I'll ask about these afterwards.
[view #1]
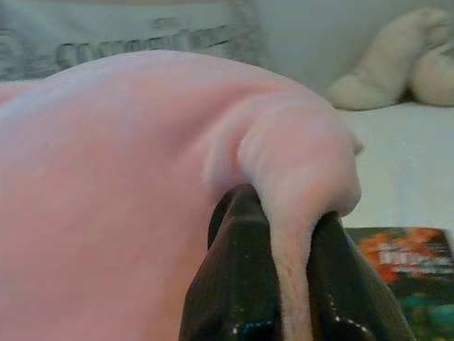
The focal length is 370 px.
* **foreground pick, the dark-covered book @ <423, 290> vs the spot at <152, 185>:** spot at <152, 185>
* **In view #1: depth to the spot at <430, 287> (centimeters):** 41.2
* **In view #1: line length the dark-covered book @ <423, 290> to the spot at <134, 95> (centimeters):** 41.9
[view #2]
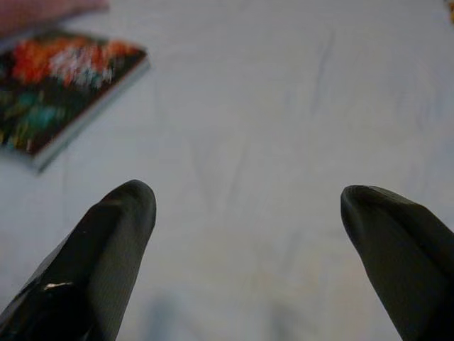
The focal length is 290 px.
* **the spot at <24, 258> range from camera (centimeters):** 19.4
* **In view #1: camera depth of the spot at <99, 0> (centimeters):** 82.2
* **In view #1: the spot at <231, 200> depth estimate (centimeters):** 8.4
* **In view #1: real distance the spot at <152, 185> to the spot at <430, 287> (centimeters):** 41.9
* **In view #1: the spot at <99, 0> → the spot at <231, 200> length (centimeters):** 87.2
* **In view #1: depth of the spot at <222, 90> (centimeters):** 11.2
